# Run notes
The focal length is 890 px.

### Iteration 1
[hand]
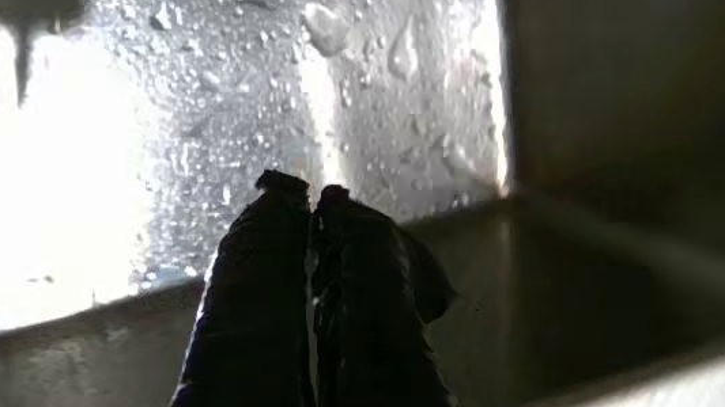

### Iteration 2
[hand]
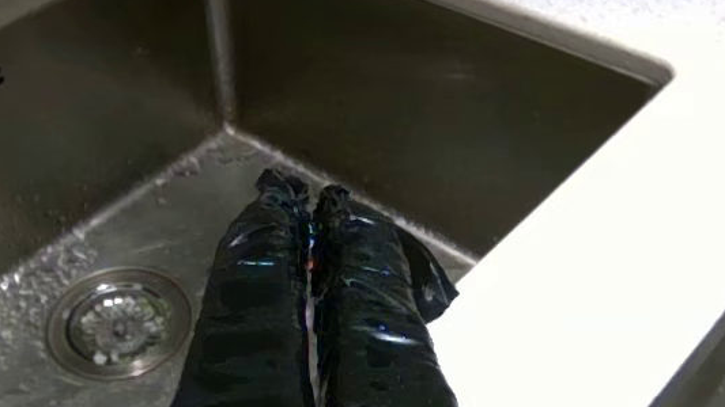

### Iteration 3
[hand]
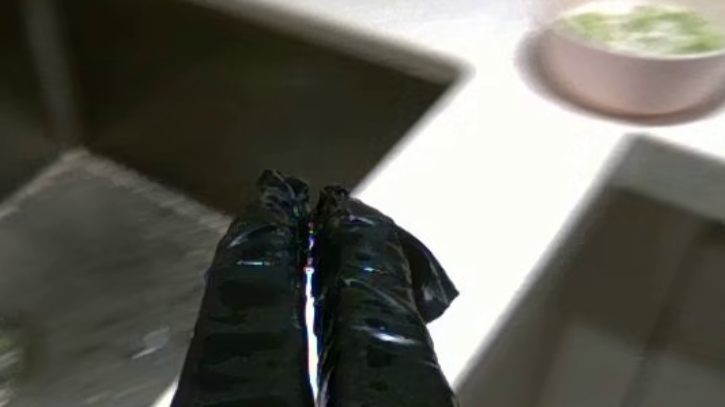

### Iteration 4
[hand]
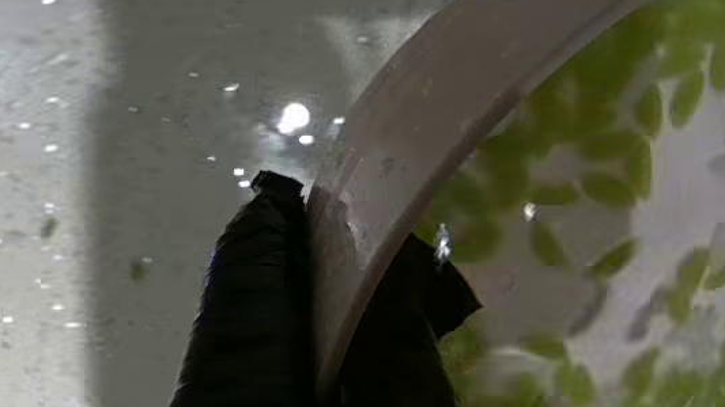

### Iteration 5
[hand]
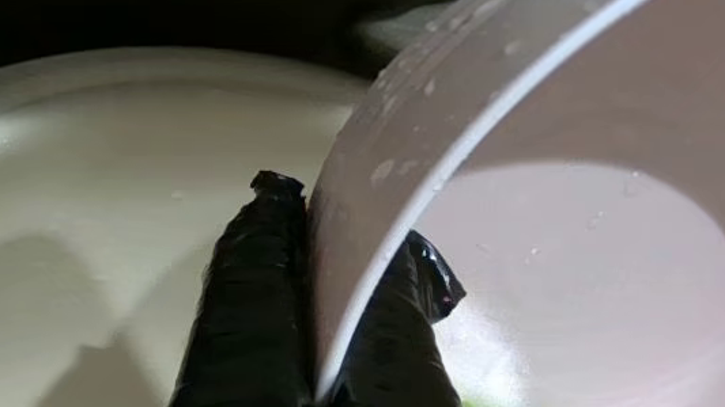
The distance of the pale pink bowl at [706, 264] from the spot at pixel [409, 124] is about 3.3 inches.
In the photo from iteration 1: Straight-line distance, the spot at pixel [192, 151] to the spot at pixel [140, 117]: 1.4 inches.
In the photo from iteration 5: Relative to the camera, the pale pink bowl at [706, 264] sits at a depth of 6.6 inches.
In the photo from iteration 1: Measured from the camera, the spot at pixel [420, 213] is 22.2 inches away.
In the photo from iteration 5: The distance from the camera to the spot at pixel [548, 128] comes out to 6.1 inches.
